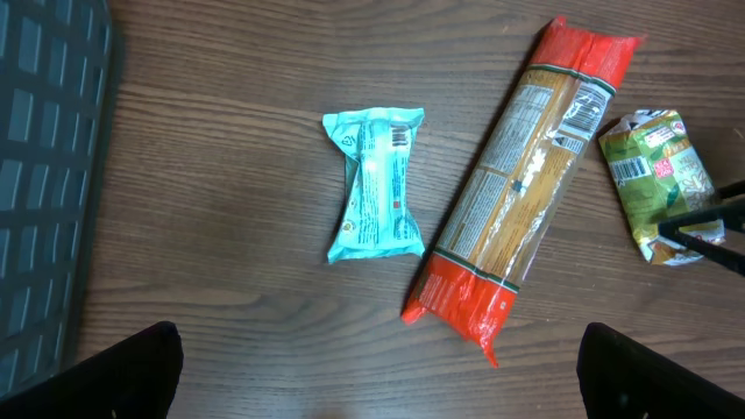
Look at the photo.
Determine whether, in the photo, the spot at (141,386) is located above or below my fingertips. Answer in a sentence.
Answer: The spot at (141,386) appears below the fingertips in the photo.
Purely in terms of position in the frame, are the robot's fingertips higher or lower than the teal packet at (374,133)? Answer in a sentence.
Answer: In the frame, the robot's fingertips appear lower than the teal packet at (374,133).
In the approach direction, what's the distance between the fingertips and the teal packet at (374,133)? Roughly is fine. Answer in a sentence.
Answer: The remaining forward travel before the fingers are even with the teal packet at (374,133) is 23 cm.
